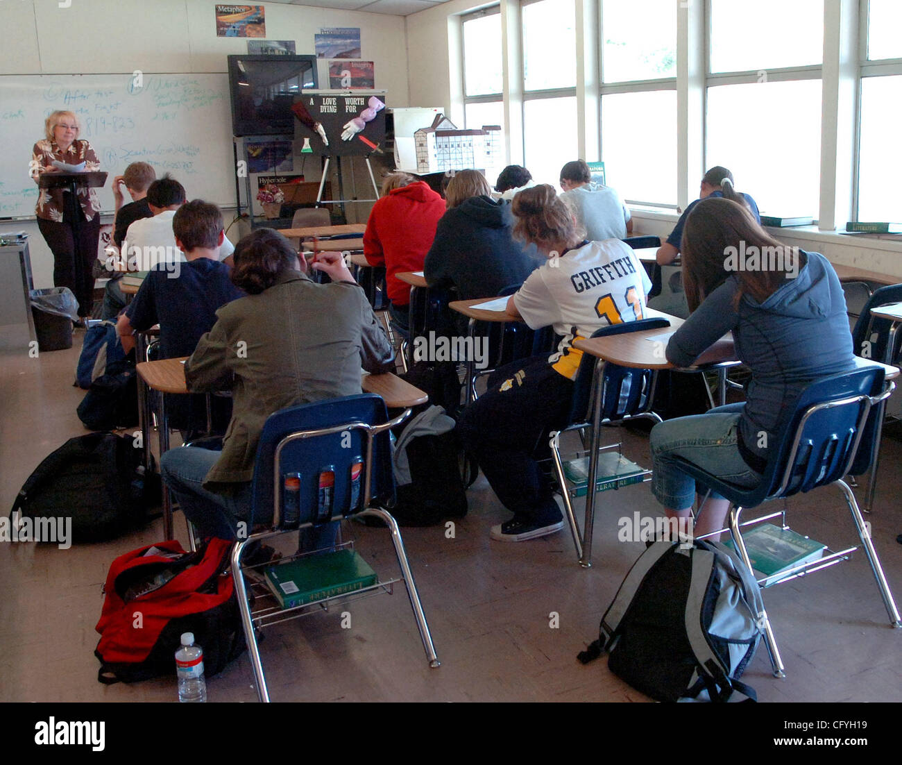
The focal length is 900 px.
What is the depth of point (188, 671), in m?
2.250
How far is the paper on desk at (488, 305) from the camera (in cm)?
346.7
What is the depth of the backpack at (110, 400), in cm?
433.2
